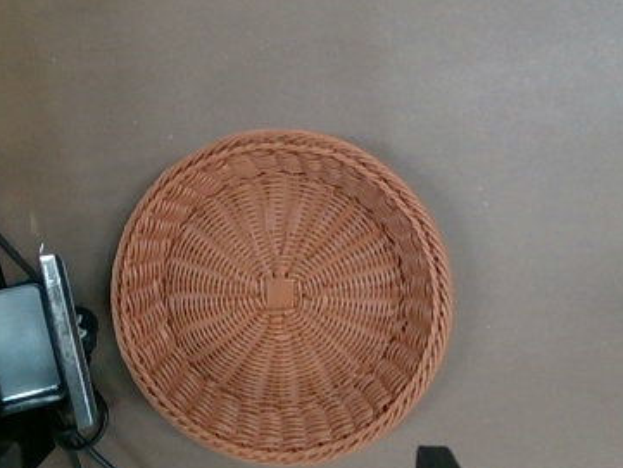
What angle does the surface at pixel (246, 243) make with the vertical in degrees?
About 88°.
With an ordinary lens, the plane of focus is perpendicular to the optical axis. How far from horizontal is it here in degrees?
About 7°.
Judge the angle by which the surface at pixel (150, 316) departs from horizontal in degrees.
About 57°.
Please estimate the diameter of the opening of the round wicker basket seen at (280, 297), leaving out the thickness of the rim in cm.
About 27.1 cm.
